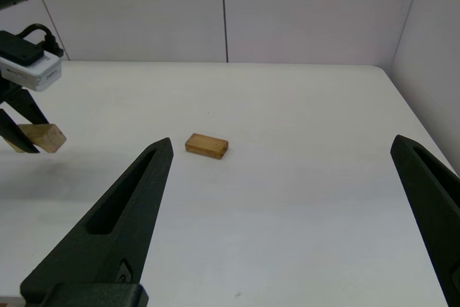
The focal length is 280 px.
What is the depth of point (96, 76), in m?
0.616
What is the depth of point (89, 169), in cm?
38.7
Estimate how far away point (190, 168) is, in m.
0.387
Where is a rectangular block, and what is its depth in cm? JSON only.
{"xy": [206, 146], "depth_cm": 39.8}
